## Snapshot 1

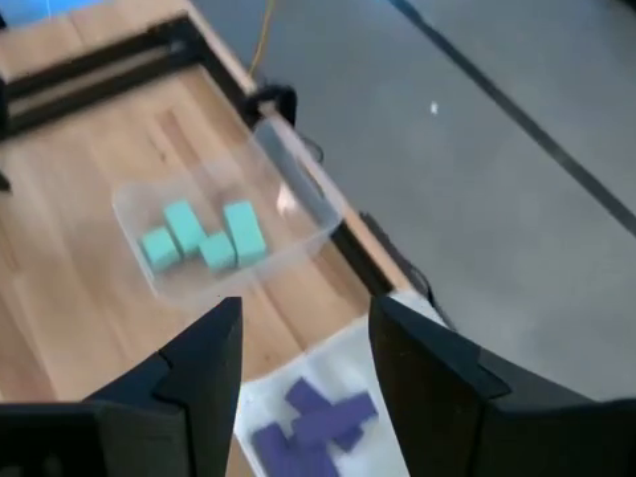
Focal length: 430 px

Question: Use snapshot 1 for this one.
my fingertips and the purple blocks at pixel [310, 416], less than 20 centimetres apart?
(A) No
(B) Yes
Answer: (A) No

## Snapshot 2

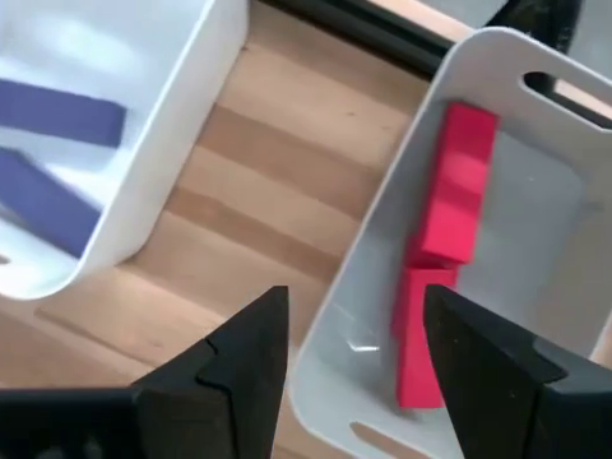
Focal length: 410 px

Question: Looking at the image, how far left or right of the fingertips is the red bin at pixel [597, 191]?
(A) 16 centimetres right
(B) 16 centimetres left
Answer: (A) 16 centimetres right

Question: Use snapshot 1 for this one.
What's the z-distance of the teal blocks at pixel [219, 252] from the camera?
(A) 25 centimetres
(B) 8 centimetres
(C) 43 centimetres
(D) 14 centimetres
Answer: (C) 43 centimetres

